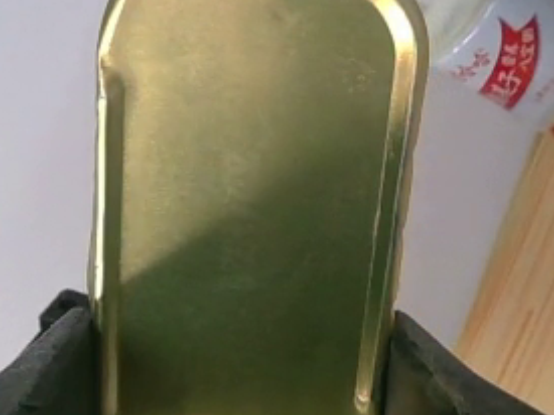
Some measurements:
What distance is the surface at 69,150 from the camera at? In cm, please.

83.2 centimetres

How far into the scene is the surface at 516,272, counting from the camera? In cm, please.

43.6 centimetres

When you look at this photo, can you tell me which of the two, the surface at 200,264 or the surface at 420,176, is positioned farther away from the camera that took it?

the surface at 420,176

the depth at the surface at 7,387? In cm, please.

10.0 centimetres

